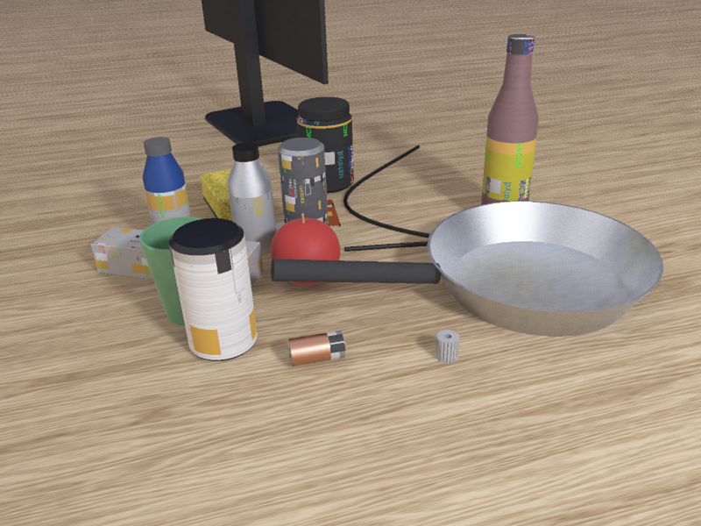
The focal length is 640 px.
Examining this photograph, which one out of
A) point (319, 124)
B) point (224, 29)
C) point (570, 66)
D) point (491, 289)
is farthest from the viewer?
point (570, 66)

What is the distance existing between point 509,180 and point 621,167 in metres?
0.30

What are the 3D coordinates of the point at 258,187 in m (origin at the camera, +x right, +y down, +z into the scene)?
(-0.106, -0.087, 0.736)

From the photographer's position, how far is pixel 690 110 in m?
1.22

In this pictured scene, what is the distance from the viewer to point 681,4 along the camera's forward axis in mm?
2239

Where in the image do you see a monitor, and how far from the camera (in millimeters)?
(276, 40), 1051 millimeters

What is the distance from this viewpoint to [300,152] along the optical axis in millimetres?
705

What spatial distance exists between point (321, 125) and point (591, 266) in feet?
1.31

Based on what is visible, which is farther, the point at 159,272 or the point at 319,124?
the point at 319,124

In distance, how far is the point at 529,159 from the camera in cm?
77.8

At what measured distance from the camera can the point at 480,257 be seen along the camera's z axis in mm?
751

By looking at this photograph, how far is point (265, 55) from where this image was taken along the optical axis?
3.628 ft

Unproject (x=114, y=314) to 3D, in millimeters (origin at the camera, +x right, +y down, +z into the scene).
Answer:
(-250, 54, 678)

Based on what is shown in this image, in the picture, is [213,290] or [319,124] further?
[319,124]

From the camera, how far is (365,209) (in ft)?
2.90

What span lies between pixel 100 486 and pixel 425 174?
2.176 ft

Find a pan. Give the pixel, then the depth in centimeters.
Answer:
(519, 266), 72.9 centimeters

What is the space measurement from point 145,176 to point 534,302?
462 millimetres

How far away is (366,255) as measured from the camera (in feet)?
2.53

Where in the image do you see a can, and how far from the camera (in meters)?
(214, 287), 0.559 meters
